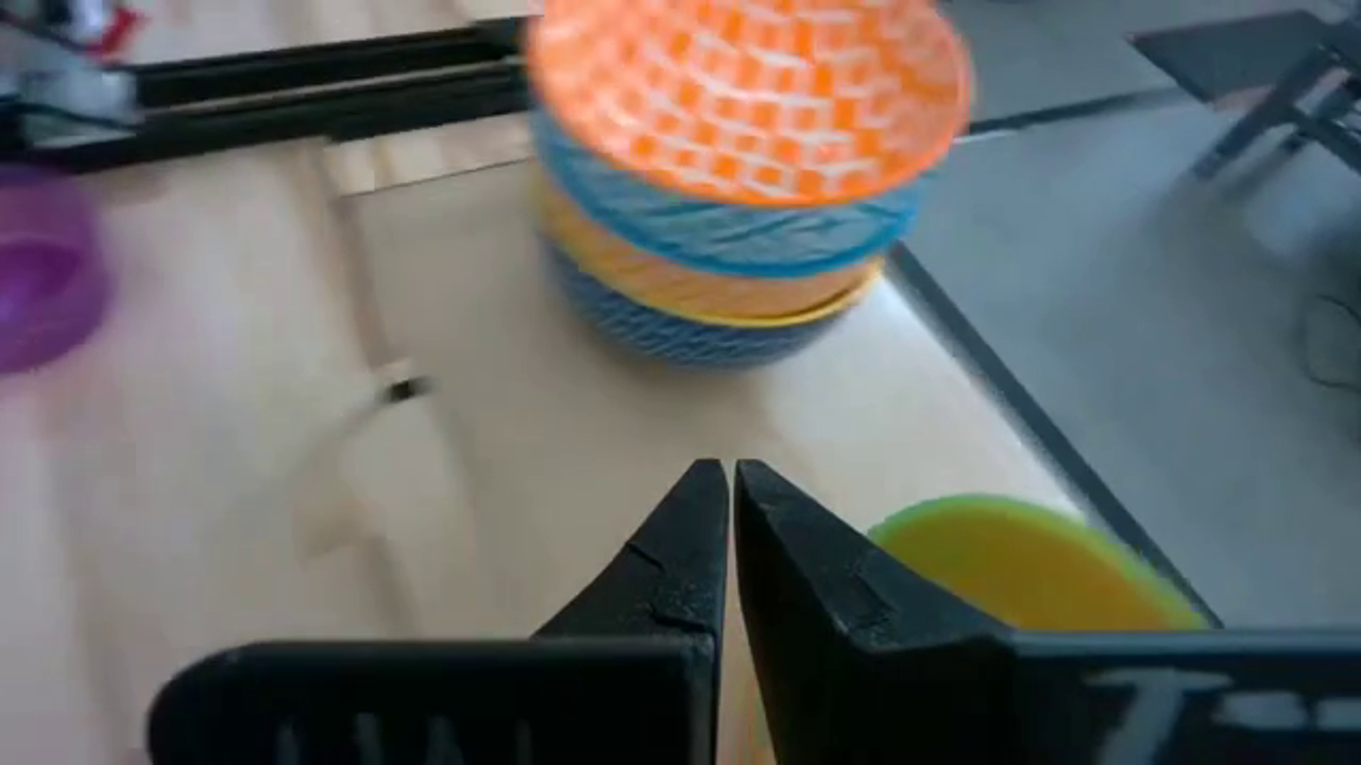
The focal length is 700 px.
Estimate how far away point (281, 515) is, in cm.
33.1
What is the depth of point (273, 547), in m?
0.323
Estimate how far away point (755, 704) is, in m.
0.189
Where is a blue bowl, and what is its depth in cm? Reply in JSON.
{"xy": [734, 241], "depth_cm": 17.0}
